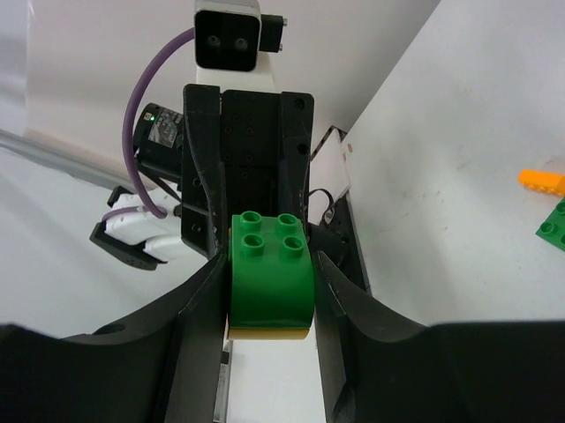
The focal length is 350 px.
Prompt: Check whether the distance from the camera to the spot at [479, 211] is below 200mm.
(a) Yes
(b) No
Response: (b) No

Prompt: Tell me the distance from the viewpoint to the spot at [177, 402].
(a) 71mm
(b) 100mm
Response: (a) 71mm

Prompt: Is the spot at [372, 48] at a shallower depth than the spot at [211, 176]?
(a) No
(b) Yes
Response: (a) No

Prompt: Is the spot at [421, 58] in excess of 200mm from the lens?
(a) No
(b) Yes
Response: (b) Yes

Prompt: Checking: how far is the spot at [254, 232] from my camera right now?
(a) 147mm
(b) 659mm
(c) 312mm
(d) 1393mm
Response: (a) 147mm

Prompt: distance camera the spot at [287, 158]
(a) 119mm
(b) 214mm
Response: (b) 214mm

